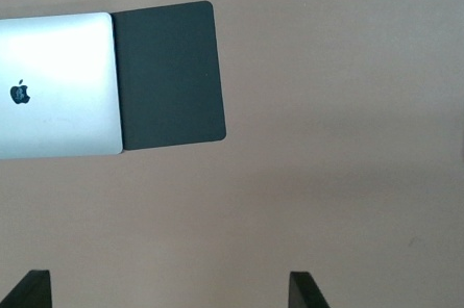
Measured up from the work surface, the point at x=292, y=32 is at 0.0 centimetres.
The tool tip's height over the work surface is 46.3 centimetres.
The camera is 61.4 centimetres above the work surface.
